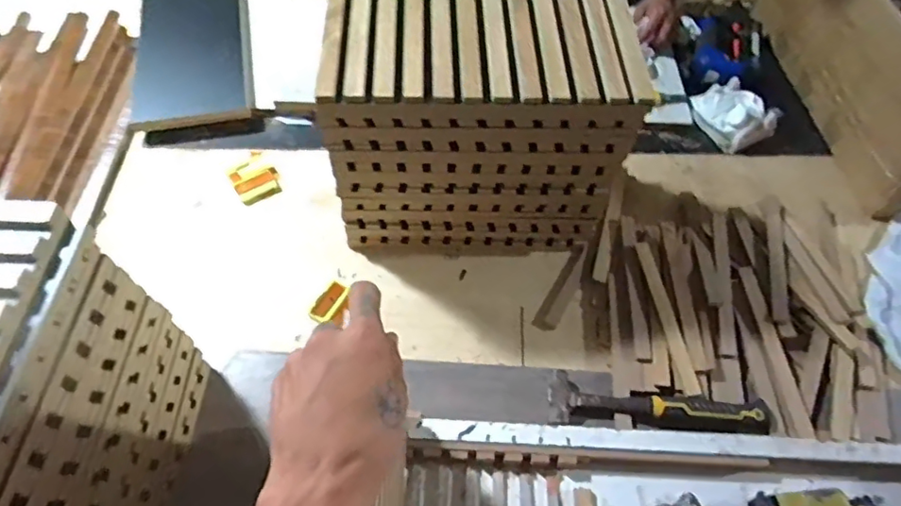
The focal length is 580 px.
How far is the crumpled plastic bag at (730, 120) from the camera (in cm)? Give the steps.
Opposite edges: (714, 142), (779, 109)
True size parallel to the image plane ≈ 12.9 cm
Apparent size = sqrt((779 - 714)^2 + (142 - 109)^2) = 73 px
Distance from the camera = focal length * true size / apparent size = 580 * 12.9 / 73 = 102.5 cm
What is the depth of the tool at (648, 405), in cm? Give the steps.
Opposite edges: (547, 395), (768, 408)
True size parallel to the image plane ≈ 27.9 cm
Apparent size = sqrt((768 - 547)^2 + (408 - 395)^2) = 221 px
Distance from the camera = focal length * true size / apparent size = 580 * 27.9 / 221 = 73.2 cm
